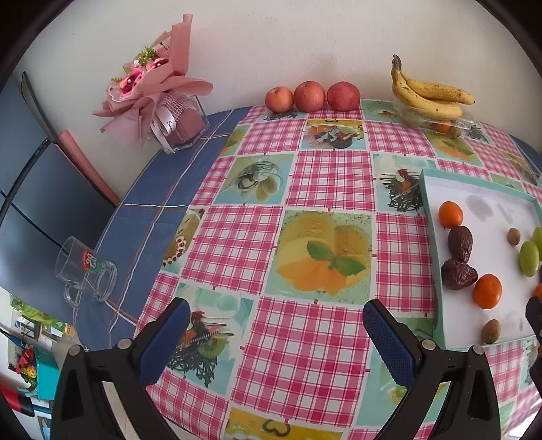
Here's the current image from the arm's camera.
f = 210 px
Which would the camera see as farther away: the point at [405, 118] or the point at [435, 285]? the point at [405, 118]
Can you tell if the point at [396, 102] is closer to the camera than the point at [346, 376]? nope
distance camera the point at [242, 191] about 32.2 centimeters
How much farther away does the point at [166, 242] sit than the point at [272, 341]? about 11.4 centimeters
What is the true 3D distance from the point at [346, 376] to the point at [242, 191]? about 28.9 centimeters
